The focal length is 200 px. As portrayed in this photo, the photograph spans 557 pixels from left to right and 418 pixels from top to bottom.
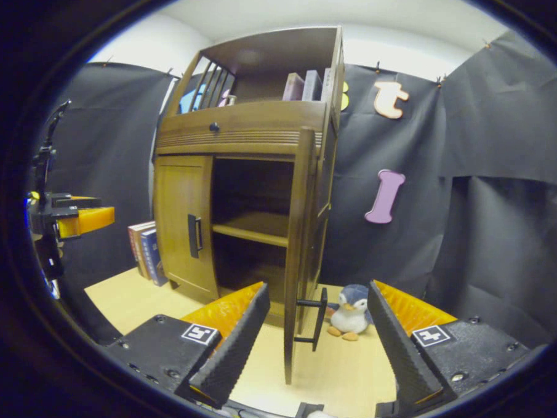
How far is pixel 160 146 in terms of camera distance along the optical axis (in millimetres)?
567

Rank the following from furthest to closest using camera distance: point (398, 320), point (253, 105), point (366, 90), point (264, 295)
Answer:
point (366, 90) > point (253, 105) > point (264, 295) > point (398, 320)

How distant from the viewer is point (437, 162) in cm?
74.9

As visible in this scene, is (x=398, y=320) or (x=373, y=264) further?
(x=373, y=264)

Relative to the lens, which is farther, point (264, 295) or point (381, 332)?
point (264, 295)

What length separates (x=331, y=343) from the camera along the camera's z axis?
1.568 ft

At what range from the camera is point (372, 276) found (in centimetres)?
93.2

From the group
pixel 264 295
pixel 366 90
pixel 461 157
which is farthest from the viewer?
pixel 366 90

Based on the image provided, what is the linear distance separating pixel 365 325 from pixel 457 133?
1.03m

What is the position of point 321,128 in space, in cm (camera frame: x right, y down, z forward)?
(8.8, -20.3, 39.3)

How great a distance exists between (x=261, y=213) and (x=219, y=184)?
31.9 centimetres

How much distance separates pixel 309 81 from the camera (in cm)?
57.7

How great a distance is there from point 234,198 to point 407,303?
87.6cm

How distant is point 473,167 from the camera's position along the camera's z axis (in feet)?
1.52

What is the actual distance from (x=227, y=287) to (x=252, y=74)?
1122mm

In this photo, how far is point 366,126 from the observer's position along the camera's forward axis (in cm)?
84.3

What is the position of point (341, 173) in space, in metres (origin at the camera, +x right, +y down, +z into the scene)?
(0.306, -0.200, 0.911)

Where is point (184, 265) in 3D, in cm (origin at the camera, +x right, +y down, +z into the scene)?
(-35.3, 22.6, 63.3)

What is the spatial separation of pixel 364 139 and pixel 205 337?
1.02 meters

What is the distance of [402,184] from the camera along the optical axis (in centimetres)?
82.8

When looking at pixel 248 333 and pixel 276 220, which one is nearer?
pixel 248 333

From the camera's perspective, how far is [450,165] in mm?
642

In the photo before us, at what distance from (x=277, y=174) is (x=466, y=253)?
2.854ft
